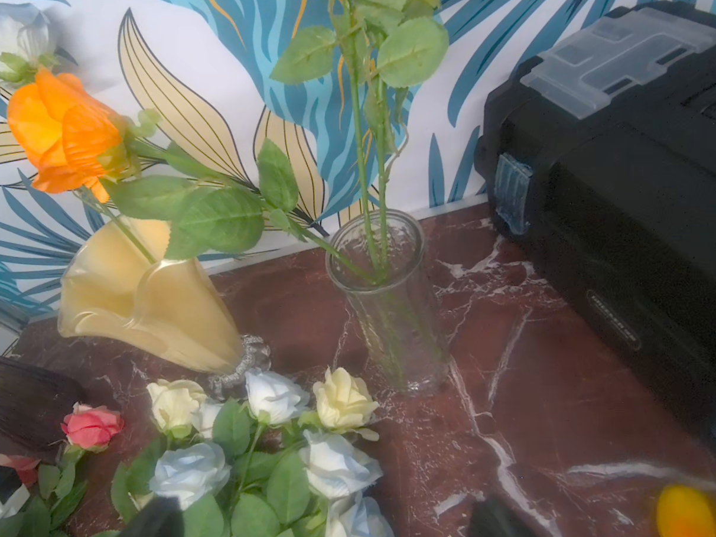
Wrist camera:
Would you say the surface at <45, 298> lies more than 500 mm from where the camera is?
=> Yes
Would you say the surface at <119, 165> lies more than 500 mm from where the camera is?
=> No
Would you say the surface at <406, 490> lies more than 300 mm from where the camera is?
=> Yes
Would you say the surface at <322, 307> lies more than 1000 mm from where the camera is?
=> No
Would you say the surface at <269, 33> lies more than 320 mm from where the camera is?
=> Yes
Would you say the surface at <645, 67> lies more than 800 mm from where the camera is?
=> No
